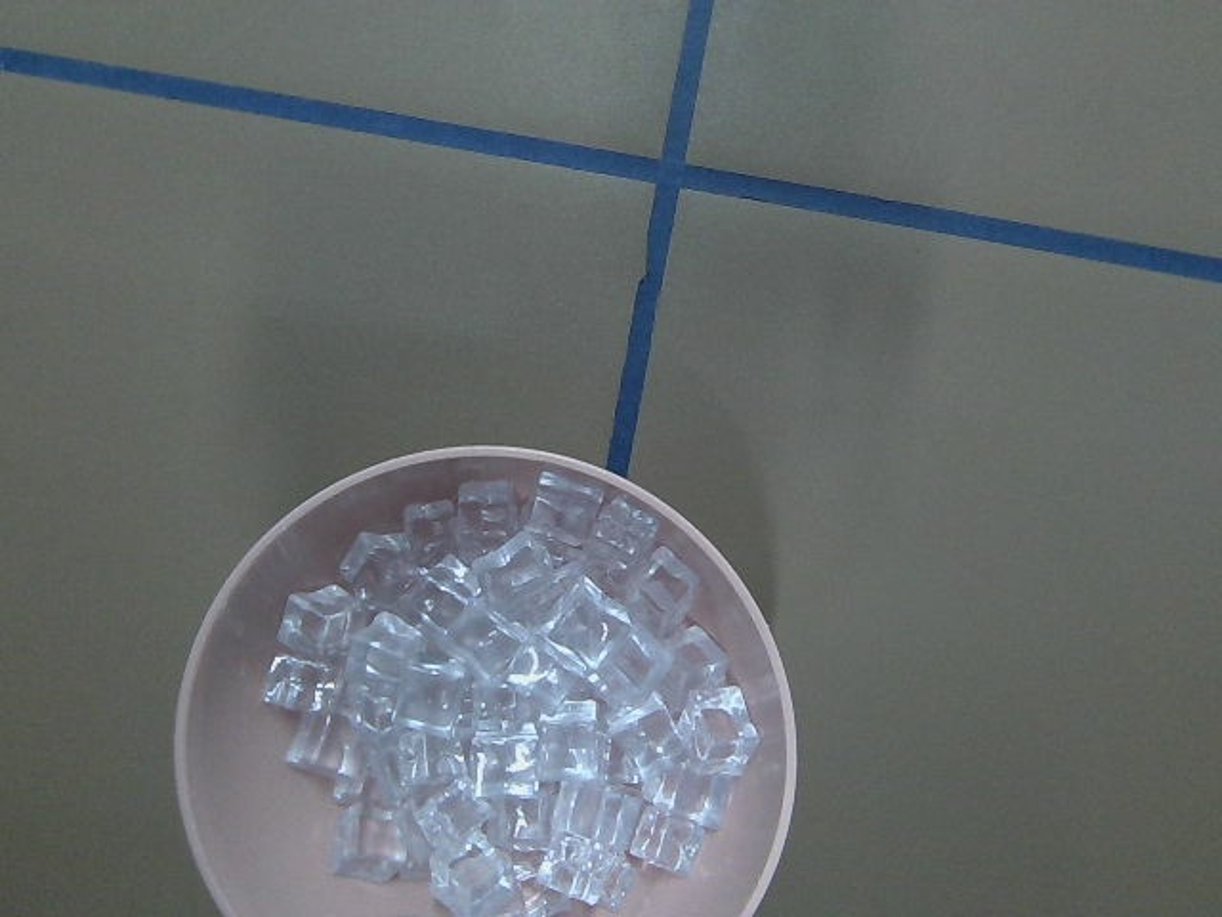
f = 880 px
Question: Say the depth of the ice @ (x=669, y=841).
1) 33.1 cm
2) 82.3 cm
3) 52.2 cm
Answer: 1) 33.1 cm

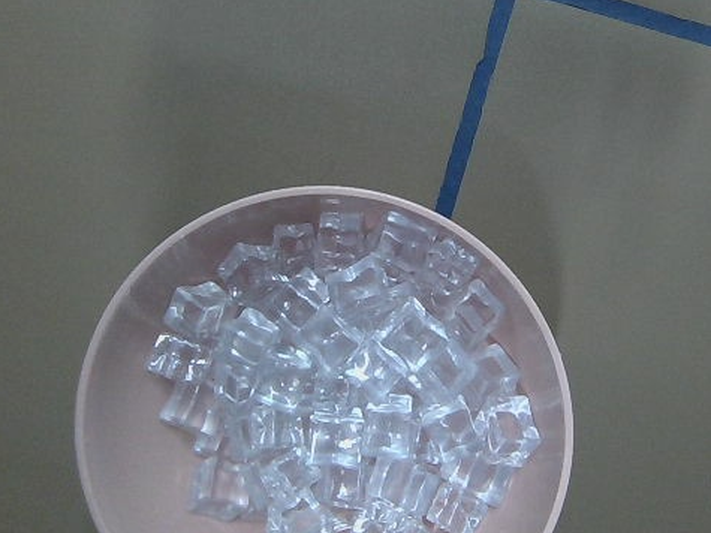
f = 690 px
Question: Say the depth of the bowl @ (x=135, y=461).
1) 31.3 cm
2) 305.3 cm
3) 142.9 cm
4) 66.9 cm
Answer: 1) 31.3 cm

